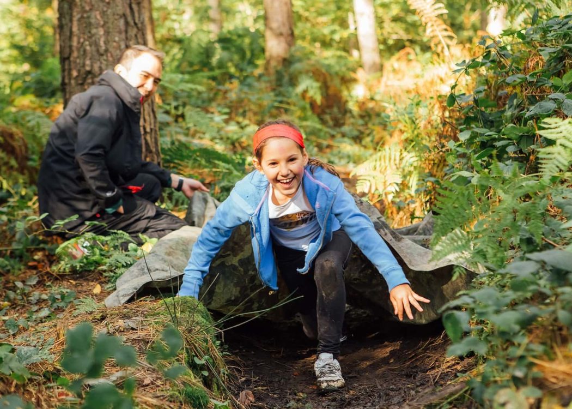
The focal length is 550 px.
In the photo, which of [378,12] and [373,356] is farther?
[378,12]

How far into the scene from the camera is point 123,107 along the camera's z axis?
16.0 ft

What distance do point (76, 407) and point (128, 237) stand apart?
280 centimetres

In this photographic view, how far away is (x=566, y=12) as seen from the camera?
147 inches

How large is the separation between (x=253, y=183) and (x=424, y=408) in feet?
5.32

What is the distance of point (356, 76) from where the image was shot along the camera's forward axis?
1022cm

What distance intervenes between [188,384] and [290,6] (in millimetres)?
9070

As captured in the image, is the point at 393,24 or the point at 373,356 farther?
the point at 393,24

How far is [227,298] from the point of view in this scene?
3.78m

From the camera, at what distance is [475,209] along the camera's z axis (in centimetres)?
241

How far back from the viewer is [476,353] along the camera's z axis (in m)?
2.71

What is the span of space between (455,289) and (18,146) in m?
5.57

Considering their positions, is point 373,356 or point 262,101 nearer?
point 373,356

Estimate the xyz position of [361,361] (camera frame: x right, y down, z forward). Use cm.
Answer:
(49, 102, 362)

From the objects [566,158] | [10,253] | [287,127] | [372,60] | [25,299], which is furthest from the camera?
[372,60]

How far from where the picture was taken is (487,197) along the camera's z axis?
3.51 meters

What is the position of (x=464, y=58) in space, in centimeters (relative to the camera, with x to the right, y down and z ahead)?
(186, -152, 576)

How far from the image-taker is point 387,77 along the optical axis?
8773 mm

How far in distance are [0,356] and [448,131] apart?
3.91 m

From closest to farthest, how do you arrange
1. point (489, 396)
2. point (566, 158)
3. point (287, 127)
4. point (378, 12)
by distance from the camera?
point (489, 396) < point (566, 158) < point (287, 127) < point (378, 12)

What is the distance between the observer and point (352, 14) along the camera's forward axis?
16.3 meters

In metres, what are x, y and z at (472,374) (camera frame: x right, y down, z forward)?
(0.83, 0.75, 2.45)

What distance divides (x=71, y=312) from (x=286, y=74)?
7.14 m
